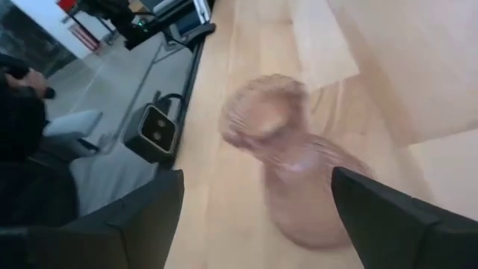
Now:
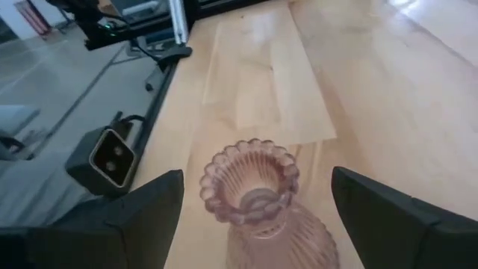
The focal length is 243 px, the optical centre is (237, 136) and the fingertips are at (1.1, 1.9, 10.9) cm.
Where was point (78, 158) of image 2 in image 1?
[131, 132]
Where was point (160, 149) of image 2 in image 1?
[197, 121]
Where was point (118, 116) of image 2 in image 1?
[157, 95]
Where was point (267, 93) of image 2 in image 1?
[288, 46]
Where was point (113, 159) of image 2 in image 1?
[159, 130]
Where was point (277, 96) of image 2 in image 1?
[298, 47]
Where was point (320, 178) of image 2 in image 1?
[344, 114]
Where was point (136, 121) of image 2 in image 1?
[174, 98]
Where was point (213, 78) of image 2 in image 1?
[237, 45]
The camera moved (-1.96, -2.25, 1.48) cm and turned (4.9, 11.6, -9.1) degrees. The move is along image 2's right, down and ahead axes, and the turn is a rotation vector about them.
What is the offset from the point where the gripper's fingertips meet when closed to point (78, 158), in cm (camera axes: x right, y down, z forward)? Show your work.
Match in image 1: (131, 132)
Lens distortion: small
Corrected for the turn = (131, 132) rotated by (-4.9, -11.6, 9.1) degrees = (67, 131)
Disparity in y = 131 - 158 = -27 px
Pixels from centre = 131 - 136 = -5 px
Depth = (focal length * move down - pixels from centre * move ahead) / disparity = (243 * (-2.25) - (-5) * 1.48) / (-27) = (-546.75 - (-7.4)) / (-27) = -539.35 / (-27) = 20.0 cm
Right of the camera = (x - centre x) * depth / focal length = (78 - 237) * 20.0 / 243 = -13.1 cm
Down from the camera = (y - centre y) * depth / focal length = (158 - 136) * 20.0 / 243 = 1.8 cm
From the fingertips = (right, down, depth) - fingertips = (-13.1, 1.8, 20.0) - (1.1, 1.9, 10.9) = (-14.2, -0.1, 9.1) cm
Would closing now pinch that exact spot? no
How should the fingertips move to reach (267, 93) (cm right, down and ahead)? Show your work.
Match in image 1: (288, 46)
Lens distortion: small
Corrected for the turn = (288, 46) rotated by (-4.9, -11.6, 9.1) degrees = (249, 76)
Disparity in x = 249 - 267 = -18 px
Pixels from centre = 249 - 237 = 12 px
Depth = (focal length * move right - pixels from centre * move ahead) / disparity = (243 * (-1.96) - 12 * 1.48) / (-18) = (-476.28 - 17.76) / (-18) = -494.04 / (-18) = 27.4 cm
Right of the camera = (x - centre x) * depth / focal length = (267 - 237) * 27.4 / 243 = 3.4 cm
Down from the camera = (y - centre y) * depth / focal length = (93 - 136) * 27.4 / 243 = -4.8 cm
From the fingertips = (right, down, depth) - fingertips = (3.4, -4.8, 27.4) - (1.1, 1.9, 10.9) = (2.3, -6.7, 16.5) cm
Would closing now pinch that exact spot? no
